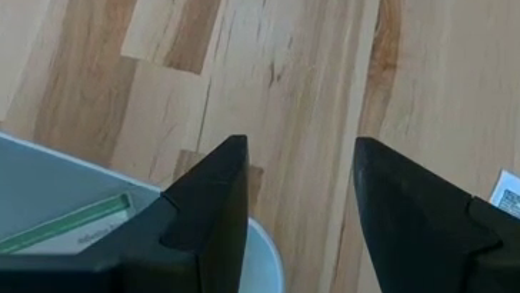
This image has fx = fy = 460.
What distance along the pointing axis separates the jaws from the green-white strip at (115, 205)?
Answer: 9.1 centimetres.
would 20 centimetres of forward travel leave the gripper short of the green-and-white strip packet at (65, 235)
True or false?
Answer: False
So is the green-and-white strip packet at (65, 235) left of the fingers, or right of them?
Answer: I'm going with left.
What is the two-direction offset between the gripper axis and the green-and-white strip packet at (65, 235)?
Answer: Shift 10.6 centimetres to the left and 8.7 centimetres down.
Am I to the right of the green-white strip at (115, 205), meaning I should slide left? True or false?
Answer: True
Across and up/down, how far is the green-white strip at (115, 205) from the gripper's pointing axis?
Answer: Aligning the claw with the green-white strip at (115, 205) in the gripper's frame takes 8.3 centimetres to the left and 7.5 centimetres down.
